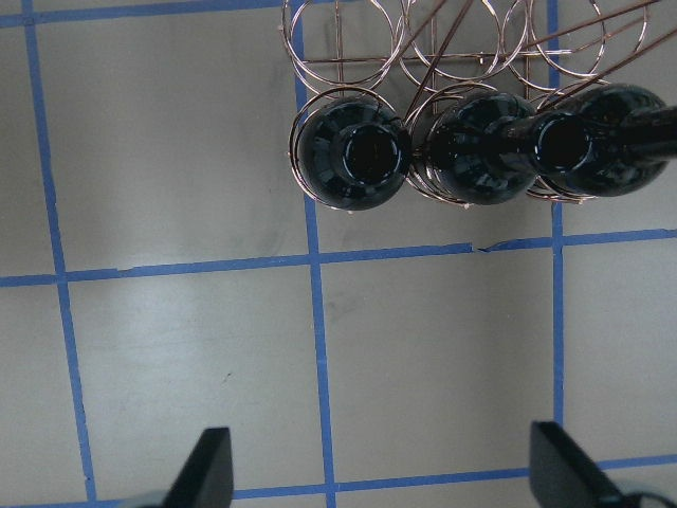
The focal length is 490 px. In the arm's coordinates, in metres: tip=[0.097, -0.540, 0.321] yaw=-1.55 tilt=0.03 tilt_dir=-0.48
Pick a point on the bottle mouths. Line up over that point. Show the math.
Bottle mouths: pixel (349, 159)
Spot straight below the gripper: (350, 291)
Error right in the picture ≈ -0.006 m
Error up in the picture ≈ 0.096 m
Picture right, in the arm's axes = (cos(yaw), sin(yaw)) = (cos(-1.55), sin(-1.55)) = (0.021, -1.000)
Picture up, in the arm's axes = (-sin(yaw), cos(yaw)) = (1.000, 0.021)
Move = error right × picture right + error up × picture up = -0.006 × (0.021, -1.000) + 0.096 × (1.000, 0.021) = (0.096, 0.008) m
New position = tip + move = (0.097, -0.540) + (0.096, 0.008) = (0.193, -0.532) m
Distance to move = √(0.096² + 0.008²) = 0.096 m
Already lined up (within 0.02 m)? 0.096 ≥ 0.02, so no
